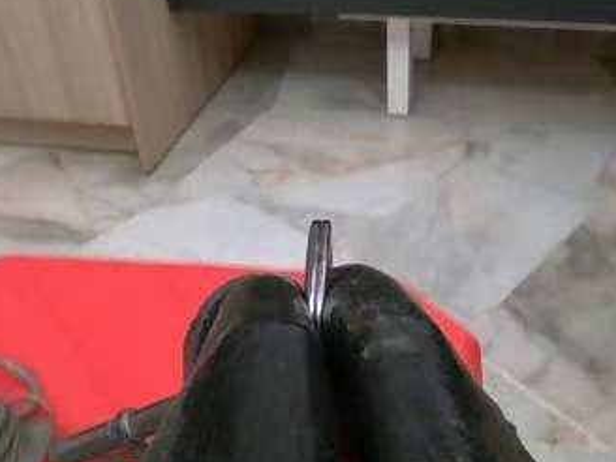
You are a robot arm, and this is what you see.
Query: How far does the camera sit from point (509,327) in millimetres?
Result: 918
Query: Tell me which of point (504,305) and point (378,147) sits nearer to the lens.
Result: point (504,305)
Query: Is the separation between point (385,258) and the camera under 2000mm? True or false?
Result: True.
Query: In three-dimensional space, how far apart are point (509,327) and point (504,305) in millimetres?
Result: 41
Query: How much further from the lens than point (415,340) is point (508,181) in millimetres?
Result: 1101
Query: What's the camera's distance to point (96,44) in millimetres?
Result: 1118
